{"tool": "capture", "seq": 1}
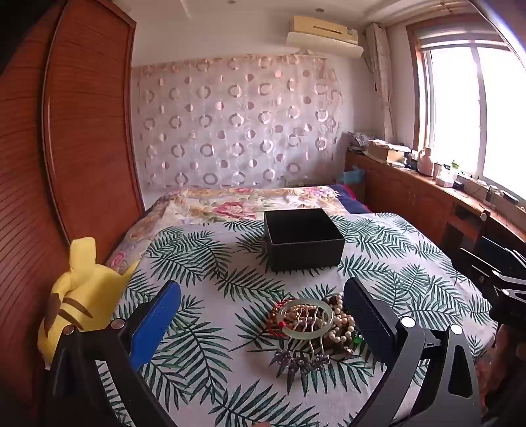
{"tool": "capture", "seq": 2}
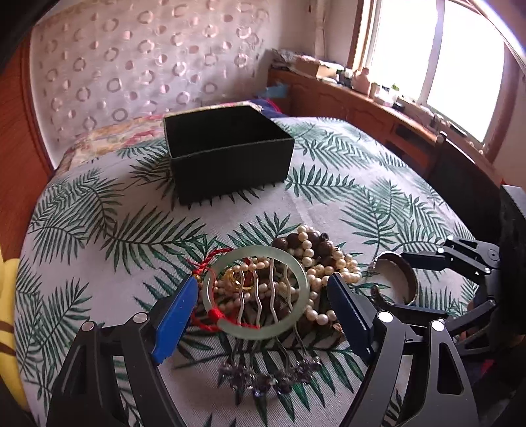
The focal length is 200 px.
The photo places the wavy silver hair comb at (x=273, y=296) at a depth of 0.131 m.
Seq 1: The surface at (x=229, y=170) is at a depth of 2.142 m.
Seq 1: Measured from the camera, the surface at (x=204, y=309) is 0.269 m away.
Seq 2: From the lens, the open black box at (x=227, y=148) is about 0.170 m away.
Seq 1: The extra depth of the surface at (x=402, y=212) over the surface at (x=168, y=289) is 1.298 m.
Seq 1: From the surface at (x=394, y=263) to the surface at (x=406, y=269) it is 0.030 m.
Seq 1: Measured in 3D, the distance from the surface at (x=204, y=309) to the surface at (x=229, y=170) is 2.024 m.
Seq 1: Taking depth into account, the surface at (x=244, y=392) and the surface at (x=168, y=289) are 0.164 m apart.
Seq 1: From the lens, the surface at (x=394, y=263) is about 0.336 m away.
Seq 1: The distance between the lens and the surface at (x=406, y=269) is 0.317 m.
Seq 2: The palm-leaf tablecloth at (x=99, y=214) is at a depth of 0.179 m.
